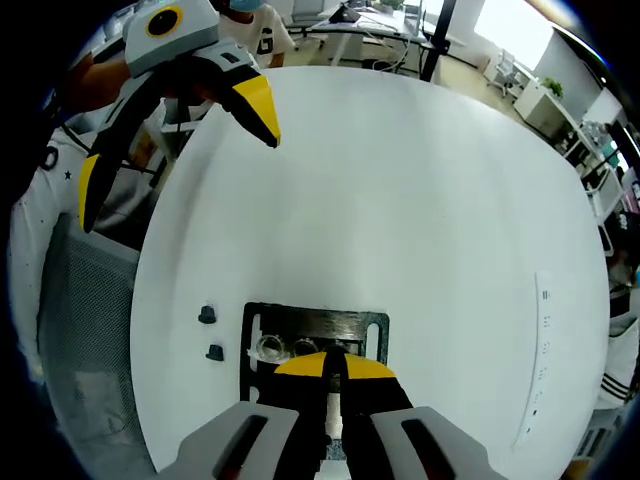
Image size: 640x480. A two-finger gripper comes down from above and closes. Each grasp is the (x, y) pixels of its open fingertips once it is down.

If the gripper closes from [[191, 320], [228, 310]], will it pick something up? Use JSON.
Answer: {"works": true}

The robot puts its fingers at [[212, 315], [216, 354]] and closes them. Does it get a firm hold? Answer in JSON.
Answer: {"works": false, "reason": "finger_hits_object"}

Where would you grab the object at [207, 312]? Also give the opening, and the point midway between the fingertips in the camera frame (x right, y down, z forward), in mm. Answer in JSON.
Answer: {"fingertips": [[208, 295], [208, 334]], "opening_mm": 41, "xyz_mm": [-125, 64, 186]}

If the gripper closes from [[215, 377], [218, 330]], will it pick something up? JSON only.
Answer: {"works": false, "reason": "slips"}

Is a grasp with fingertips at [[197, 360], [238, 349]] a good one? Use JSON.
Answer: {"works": true}

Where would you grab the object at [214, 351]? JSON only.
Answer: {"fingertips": [[193, 355], [242, 351]]}

